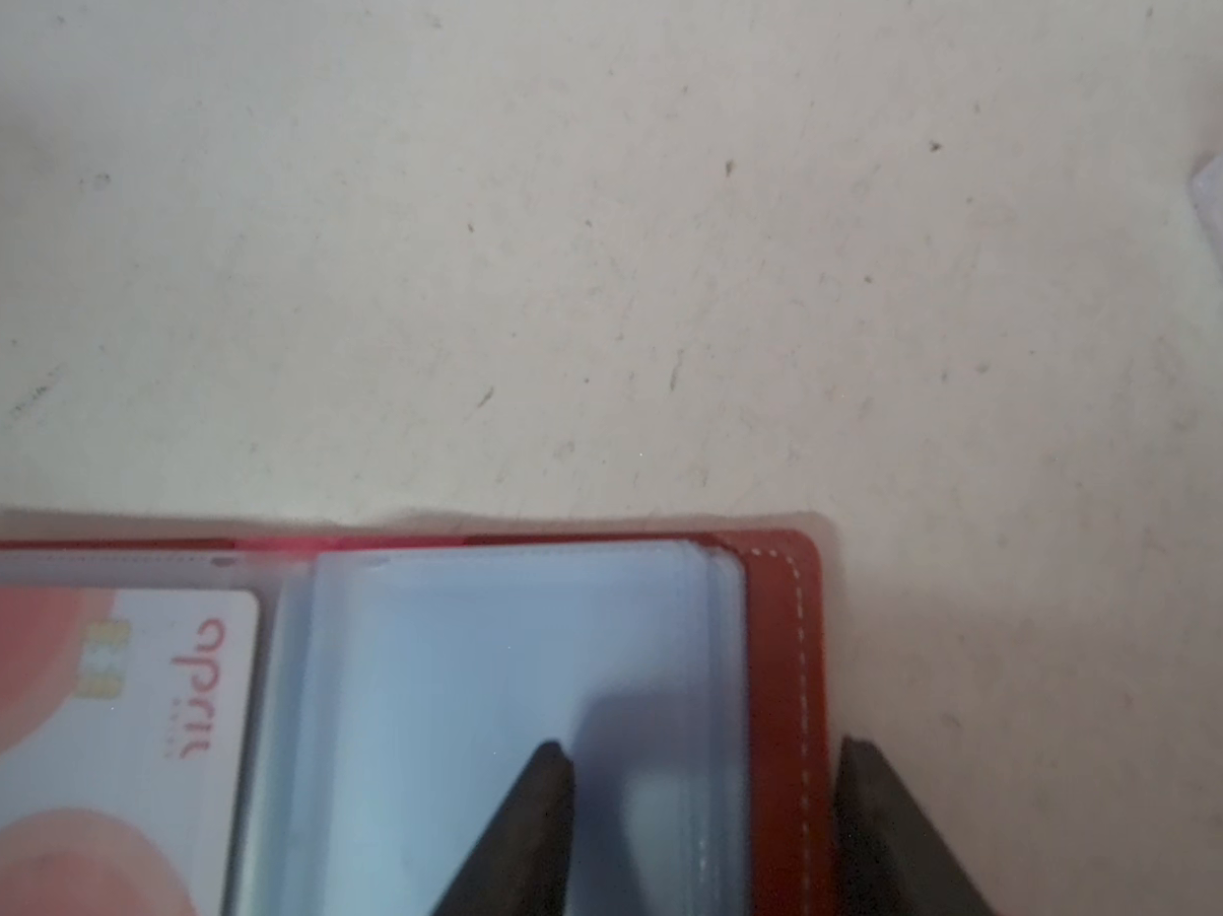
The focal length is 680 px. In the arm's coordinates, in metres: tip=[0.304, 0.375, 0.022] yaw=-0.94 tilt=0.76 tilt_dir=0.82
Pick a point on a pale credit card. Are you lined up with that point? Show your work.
Pale credit card: pixel (69, 868)
Going straight down, the gripper lands at: (689, 778)
Error right in the image ≈ -0.096 m
Error up in the image ≈ -0.014 m
Image right, in the arm's axes = (cos(yaw), sin(yaw)) = (cos(-0.94), sin(-0.94)) = (0.590, -0.808)
Image up, in the arm's axes = (-sin(yaw), cos(yaw)) = (0.808, 0.590)
Move = error right × image right + error up × image up = -0.096 × (0.590, -0.808) + (-0.014) × (0.808, 0.590) = (-0.068, 0.069) m
Target = tip + move = (0.304, 0.375) + (-0.068, 0.069) = (0.236, 0.444) m
Distance to move = √((-0.068)² + 0.069²) = 0.097 m
Lined up (within 0.02 m)? 0.097 ≥ 0.02, so no
